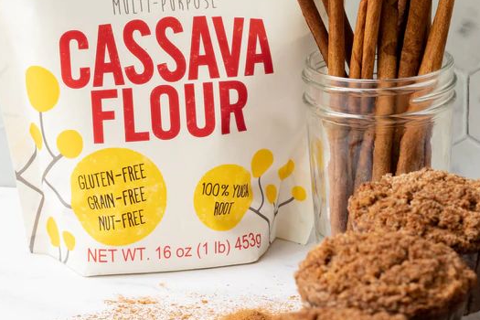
the mason jar at column 373, row 133 how wide
I need it in centimetres. Tell me briefly.
Around 7.4 centimeters across.
Tell me the distance from the viewpoint to the jar of cinnamon sticks at column 378, row 65. I need it in centimetres. Tell me briefly.
Depth: 87.8 centimeters.
